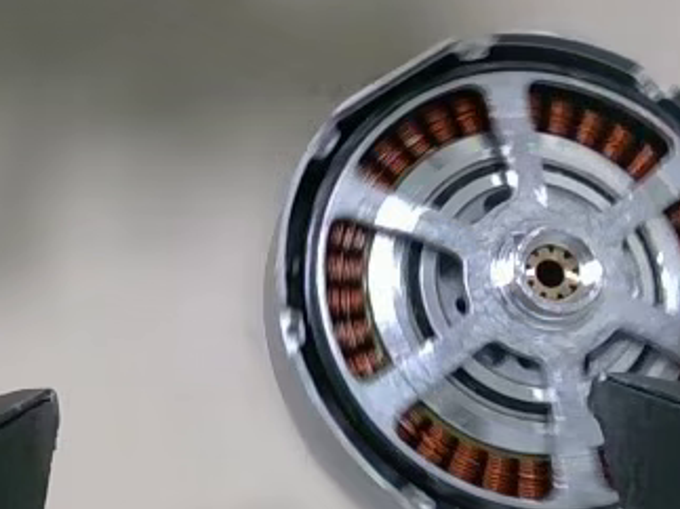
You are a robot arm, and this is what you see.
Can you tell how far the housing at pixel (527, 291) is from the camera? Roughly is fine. From the look of it, the housing at pixel (527, 291) is 16 centimeters from the camera.
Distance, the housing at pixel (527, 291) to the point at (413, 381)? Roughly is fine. From the housing at pixel (527, 291) to the point at (413, 381) it is 3 centimeters.
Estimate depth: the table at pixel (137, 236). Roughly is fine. The z-distance from the camera to the table at pixel (137, 236) is 17 centimeters.
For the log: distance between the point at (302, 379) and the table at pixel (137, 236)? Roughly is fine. The table at pixel (137, 236) lies at a distance from the point at (302, 379) of about 5 centimeters.
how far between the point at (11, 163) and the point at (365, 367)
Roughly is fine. The distance from the point at (11, 163) to the point at (365, 367) is 8 centimeters.
